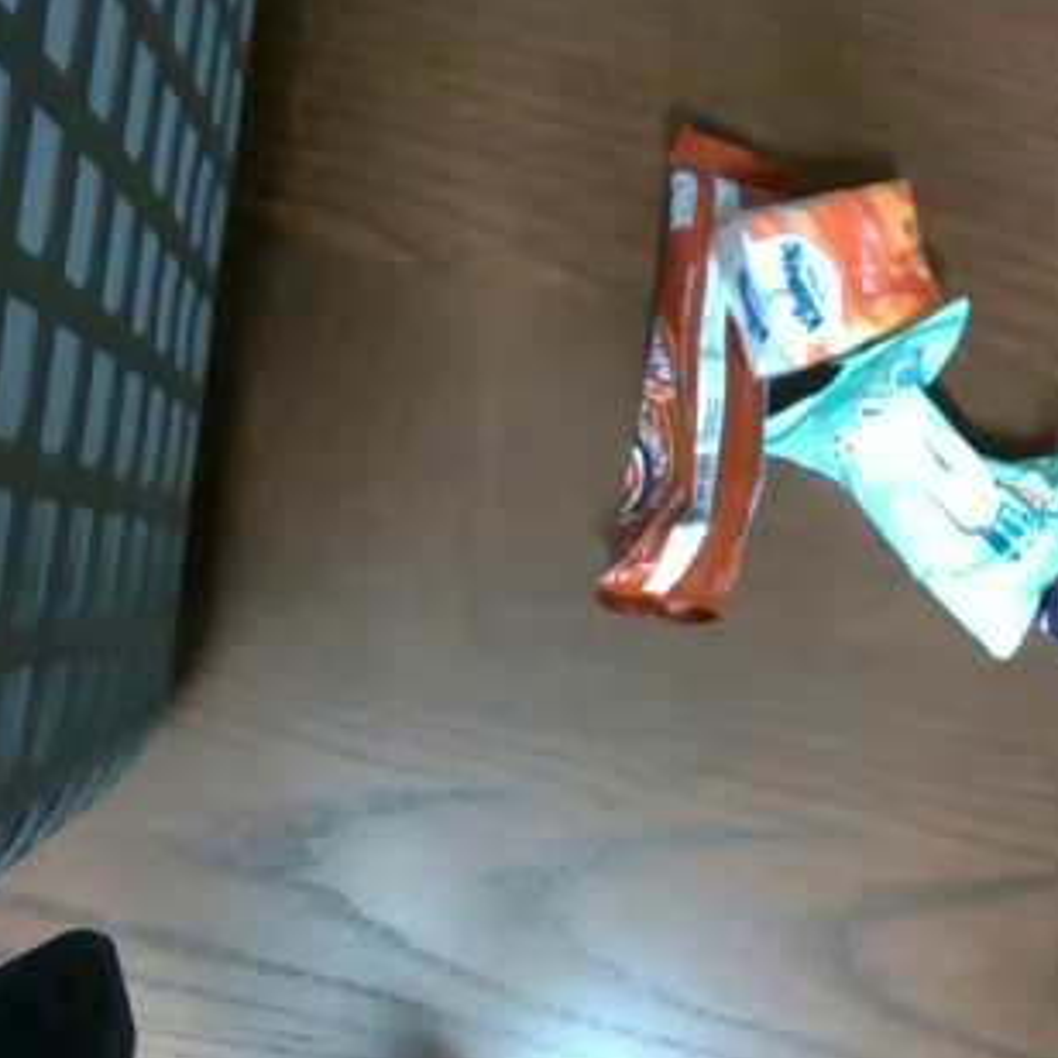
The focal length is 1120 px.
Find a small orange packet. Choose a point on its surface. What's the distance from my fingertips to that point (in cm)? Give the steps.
Where the fingertips would meet: pixel (639, 1000), depth: about 9.5 cm
Small orange packet: pixel (822, 255), depth: about 36.2 cm
Forward = object depth - fingertip depth = 36.2 - 9.5 = 26.7 cm
Right of the fingertips: about 5.7 cm
Down from the fingertips: about -14.7 cm
Total distance = sqrt(forward^2 + right^2 + down^2) = sqrt(26.7^2 + 5.7^2 + (-14.7)^2) = 31.0 cm
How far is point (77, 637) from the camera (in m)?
0.270
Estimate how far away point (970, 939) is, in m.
0.417
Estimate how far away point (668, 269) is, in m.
0.387
